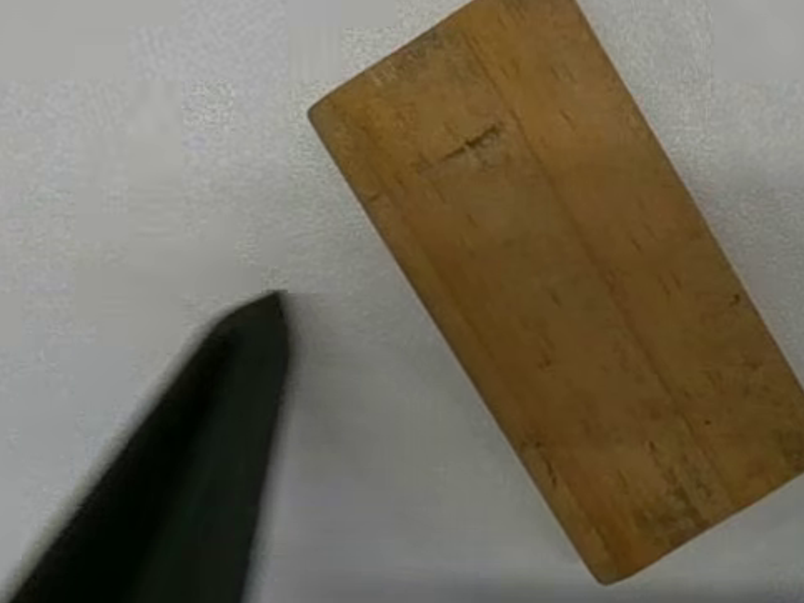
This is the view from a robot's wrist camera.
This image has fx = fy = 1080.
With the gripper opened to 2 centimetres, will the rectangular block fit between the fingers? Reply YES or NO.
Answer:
NO
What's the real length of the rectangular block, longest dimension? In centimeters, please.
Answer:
6.8 centimetres
